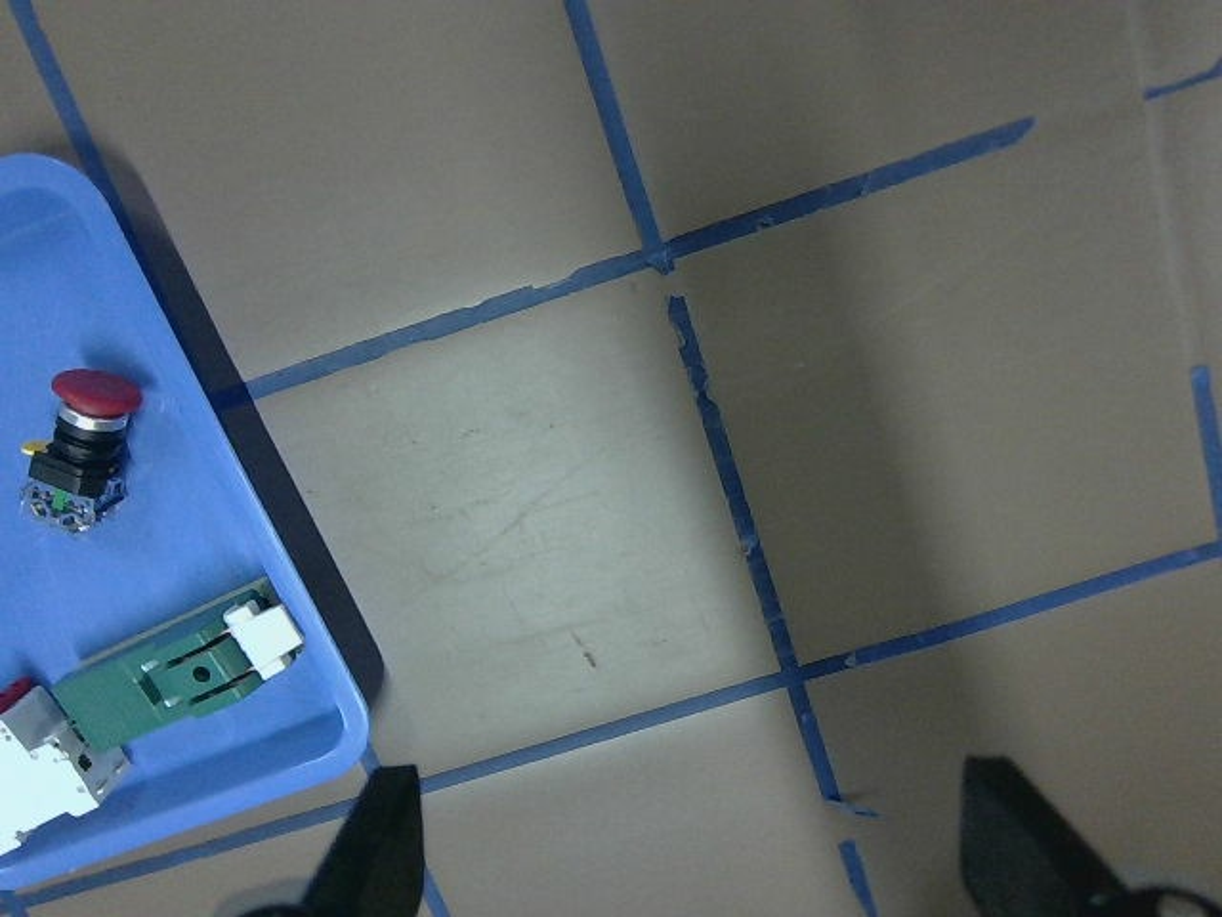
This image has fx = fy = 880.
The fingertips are 12 inches off the table.
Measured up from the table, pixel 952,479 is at 0 inches.
